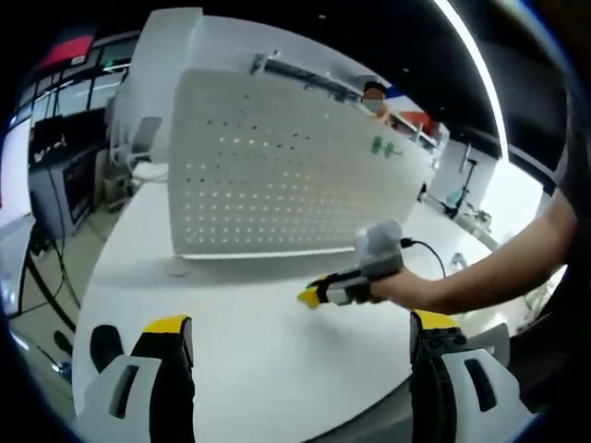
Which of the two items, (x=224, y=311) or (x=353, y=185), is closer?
(x=224, y=311)

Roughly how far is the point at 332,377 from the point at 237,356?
150mm

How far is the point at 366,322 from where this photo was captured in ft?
1.149

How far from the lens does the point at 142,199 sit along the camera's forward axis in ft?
1.682

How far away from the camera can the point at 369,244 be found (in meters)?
0.249

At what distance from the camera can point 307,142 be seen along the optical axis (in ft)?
1.147

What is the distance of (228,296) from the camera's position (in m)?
0.330

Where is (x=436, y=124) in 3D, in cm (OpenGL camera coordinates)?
(342.6, 251.9, -350.1)

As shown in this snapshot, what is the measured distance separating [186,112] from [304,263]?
0.412 m

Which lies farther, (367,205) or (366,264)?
(367,205)

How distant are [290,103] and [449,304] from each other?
0.387 metres

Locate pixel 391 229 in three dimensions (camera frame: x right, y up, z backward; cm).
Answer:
(12.3, -0.5, -23.8)

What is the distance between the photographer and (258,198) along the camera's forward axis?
1.225 feet

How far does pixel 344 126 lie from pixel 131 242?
55.4cm

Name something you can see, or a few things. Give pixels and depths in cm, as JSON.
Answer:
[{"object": "white perforated panel", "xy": [277, 175], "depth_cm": 36.4}]

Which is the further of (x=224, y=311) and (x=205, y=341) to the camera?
(x=224, y=311)

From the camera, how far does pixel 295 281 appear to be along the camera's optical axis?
0.415 metres

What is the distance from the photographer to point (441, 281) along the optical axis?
0.647 ft
